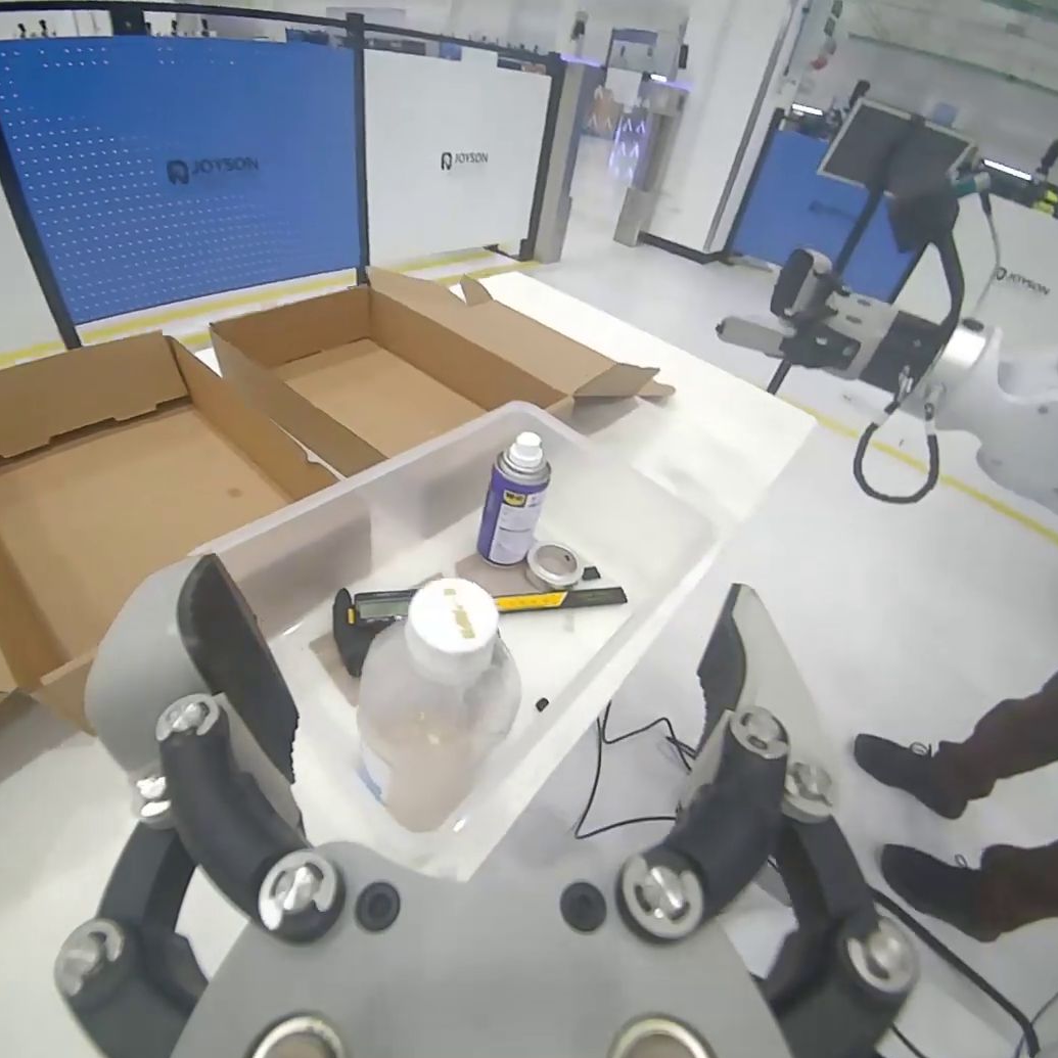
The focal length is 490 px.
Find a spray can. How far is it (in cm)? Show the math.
Location: (511, 503)
Endpoints: (487, 492), (542, 506)
Size in pixels = sqrt((542 - 487)^2 + (506 - 492)^2) = 57 px
Physical size ≈ 4.2 cm
Distance from the camera = focal length * physical size / size in pixels = 490 * 4.2 / 57 = 36.1 cm
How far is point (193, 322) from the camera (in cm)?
225.2
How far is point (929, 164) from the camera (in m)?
1.437
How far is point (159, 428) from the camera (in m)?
0.463
